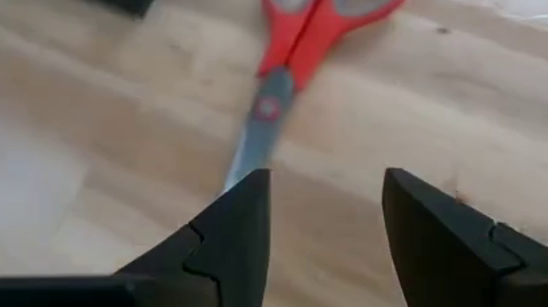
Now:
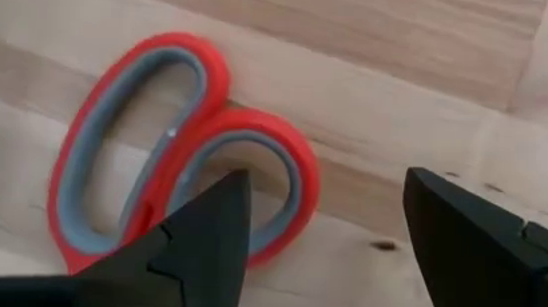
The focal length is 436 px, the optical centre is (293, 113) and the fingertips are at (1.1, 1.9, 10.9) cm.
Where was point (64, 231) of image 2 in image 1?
[272, 1]
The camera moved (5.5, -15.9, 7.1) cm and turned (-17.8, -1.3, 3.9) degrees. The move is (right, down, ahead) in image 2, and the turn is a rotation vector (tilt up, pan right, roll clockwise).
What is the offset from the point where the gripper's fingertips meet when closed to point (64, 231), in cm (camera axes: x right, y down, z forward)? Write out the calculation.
In image 1: (272, 1)
Lens distortion: small
Without the rotation = (272, 1) rotated by (17.8, 1.3, -3.9) degrees = (266, -160)
Disparity in y = -160 - 231 = -391 px
Pixels from centre = -160 - 113 = -273 px
Depth = (focal length * move down - pixels from centre * move ahead) / disparity = (436 * (-15.9) - (-273) * 7.1) / (-391) = (-6932.4 - (-1938.3)) / (-391) = -4994.1 / (-391) = 12.8 cm
Right of the camera = (x - centre x) * depth / focal length = (64 - 293) * 12.8 / 436 = -6.7 cm
Down from the camera = (y - centre y) * depth / focal length = (231 - 113) * 12.8 / 436 = 3.5 cm
Offset = (right, down, depth) - fingertips = (-6.7, 3.5, 12.8) - (1.1, 1.9, 10.9) = (-7.8, 1.6, 1.9) cm
Between the fingers? no
